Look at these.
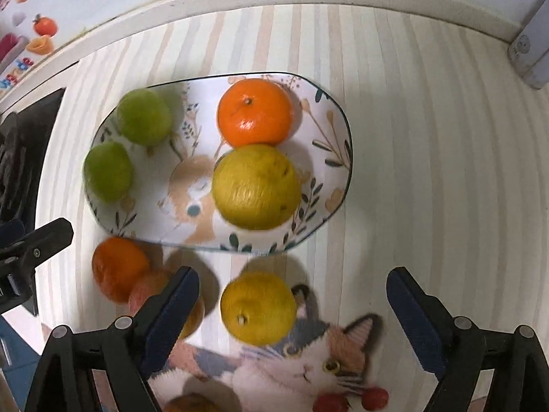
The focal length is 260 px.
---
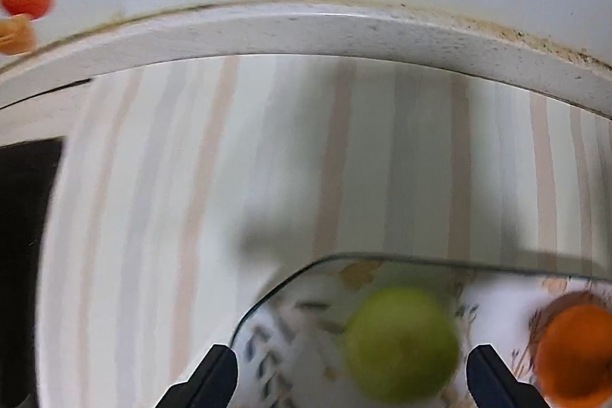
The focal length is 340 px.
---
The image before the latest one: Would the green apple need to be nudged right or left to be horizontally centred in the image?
right

